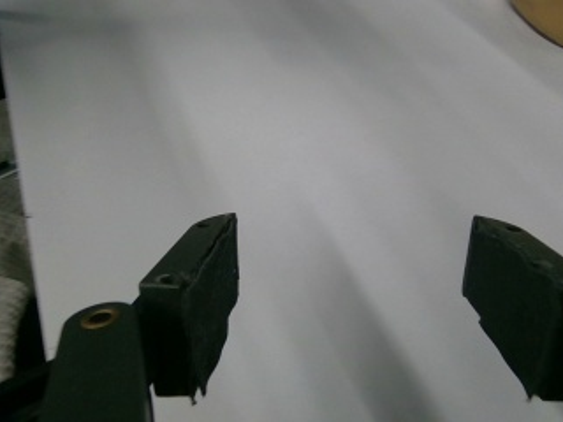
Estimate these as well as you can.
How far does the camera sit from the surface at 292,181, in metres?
0.199 metres
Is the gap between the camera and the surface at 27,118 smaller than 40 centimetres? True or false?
true
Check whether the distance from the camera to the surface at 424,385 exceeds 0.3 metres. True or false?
false
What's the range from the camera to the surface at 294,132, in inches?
8.5 inches
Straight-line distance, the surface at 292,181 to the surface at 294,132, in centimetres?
3.4 centimetres
